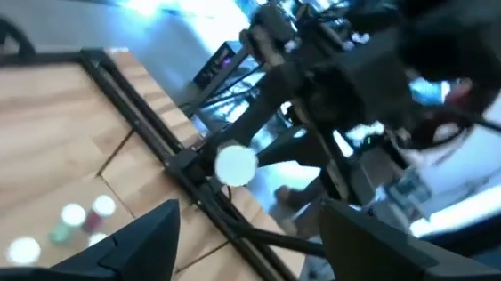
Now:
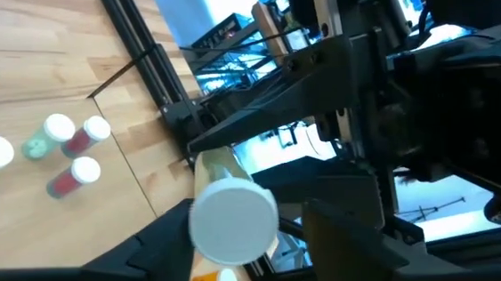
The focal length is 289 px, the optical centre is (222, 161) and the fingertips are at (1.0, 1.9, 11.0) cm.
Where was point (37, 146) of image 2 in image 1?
[60, 232]
